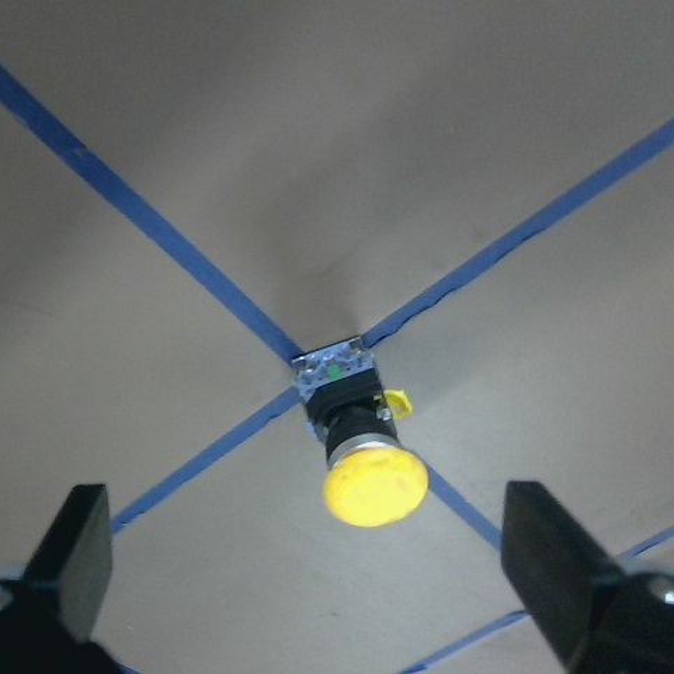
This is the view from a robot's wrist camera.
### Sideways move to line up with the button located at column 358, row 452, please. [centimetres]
right: 2.3

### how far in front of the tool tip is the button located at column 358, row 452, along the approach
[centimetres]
7.2

